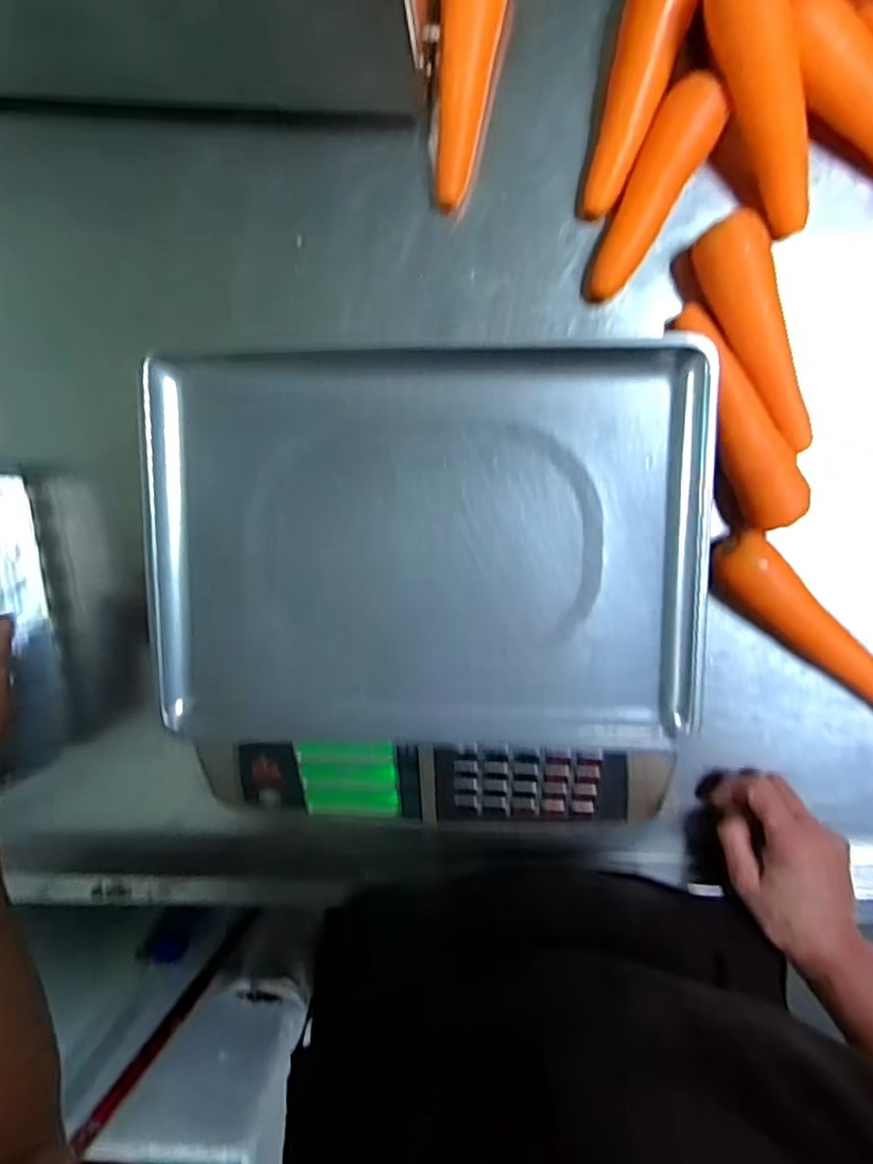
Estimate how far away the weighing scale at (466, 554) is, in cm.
46.9
